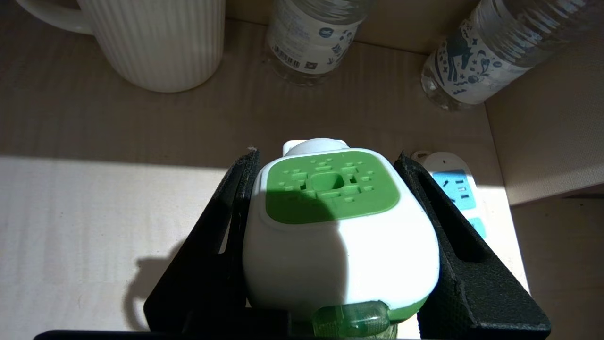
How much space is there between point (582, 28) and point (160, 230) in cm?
33.0

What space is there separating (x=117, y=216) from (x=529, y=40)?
1.044 feet

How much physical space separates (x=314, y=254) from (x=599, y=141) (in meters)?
0.275

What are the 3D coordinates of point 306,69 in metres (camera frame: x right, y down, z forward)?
(0.004, -0.085, 0.247)

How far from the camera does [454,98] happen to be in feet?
0.953

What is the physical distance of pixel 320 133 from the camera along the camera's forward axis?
0.264 m

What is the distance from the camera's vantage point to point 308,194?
0.079 m

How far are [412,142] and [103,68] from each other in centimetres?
26.5

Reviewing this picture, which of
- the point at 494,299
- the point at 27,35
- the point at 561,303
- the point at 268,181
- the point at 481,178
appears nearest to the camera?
the point at 494,299

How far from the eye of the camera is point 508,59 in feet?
0.780

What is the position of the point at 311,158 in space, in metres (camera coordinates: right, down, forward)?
(0.003, -0.005, 0.092)

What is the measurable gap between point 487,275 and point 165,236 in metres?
0.193

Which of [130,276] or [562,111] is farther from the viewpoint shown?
[562,111]

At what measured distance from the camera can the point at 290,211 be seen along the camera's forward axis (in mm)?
75

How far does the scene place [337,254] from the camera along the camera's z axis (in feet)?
0.220

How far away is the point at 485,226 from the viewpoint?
242 mm

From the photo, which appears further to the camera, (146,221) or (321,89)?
(321,89)

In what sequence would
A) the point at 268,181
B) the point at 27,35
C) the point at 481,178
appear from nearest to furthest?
the point at 268,181 → the point at 27,35 → the point at 481,178

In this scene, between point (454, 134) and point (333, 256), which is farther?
point (454, 134)

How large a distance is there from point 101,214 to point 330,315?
19.4 centimetres

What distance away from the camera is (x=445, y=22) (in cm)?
28.6

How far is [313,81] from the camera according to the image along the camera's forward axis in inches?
10.54

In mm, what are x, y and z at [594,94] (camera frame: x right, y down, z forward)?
(223, -61, 232)
